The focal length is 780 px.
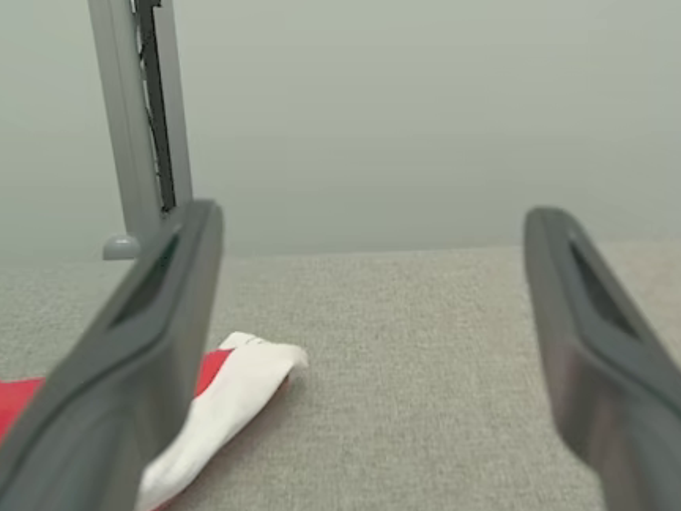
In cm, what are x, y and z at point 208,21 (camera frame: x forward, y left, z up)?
(70.0, 12.1, 21.6)

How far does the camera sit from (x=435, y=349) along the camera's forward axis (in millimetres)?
377

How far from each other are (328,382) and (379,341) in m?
0.042

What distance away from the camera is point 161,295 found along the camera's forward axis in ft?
0.297

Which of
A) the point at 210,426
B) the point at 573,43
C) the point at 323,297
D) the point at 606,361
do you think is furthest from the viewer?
the point at 573,43

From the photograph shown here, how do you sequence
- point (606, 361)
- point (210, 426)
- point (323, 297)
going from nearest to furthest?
point (606, 361)
point (210, 426)
point (323, 297)

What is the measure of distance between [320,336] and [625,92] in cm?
47.8

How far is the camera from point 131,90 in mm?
726

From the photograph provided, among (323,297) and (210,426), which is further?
(323,297)

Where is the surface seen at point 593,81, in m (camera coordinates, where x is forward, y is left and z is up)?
(0.717, -0.242, 0.167)

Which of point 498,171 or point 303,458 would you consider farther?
point 498,171

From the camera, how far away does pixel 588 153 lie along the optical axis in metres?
0.750

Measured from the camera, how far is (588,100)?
72.5 centimetres

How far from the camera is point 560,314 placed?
87 mm

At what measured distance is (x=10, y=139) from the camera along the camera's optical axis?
2.430 feet

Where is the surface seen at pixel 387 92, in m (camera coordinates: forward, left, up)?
(0.726, -0.044, 0.157)

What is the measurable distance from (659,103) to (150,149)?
0.498m

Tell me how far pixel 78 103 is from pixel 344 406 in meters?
0.506

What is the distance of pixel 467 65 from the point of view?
713 millimetres

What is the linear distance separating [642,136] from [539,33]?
0.150m

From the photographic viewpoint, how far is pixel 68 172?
75.7 centimetres

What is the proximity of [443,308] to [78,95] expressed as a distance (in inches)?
18.35

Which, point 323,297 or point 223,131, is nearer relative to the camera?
point 323,297
